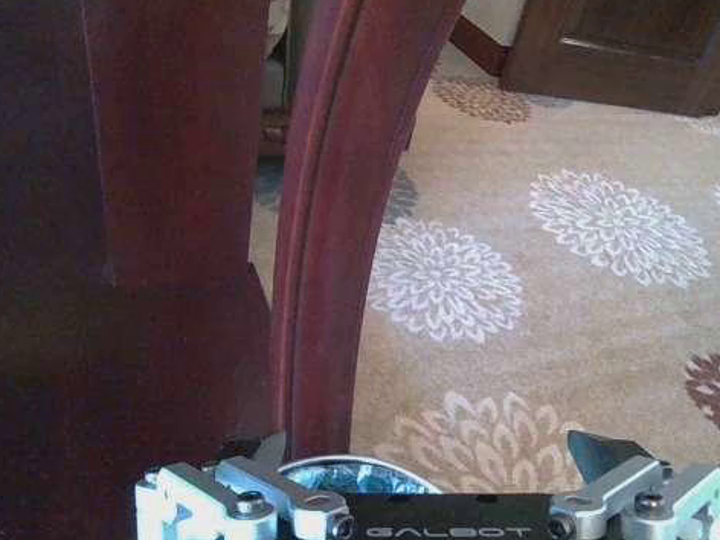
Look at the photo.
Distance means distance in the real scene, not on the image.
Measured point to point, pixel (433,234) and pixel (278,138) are 340mm apart.
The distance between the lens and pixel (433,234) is 1160mm.
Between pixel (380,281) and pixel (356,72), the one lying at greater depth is pixel (380,281).
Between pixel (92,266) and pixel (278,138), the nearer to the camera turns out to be pixel (92,266).
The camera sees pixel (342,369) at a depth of 497mm.
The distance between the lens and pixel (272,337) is 494mm.
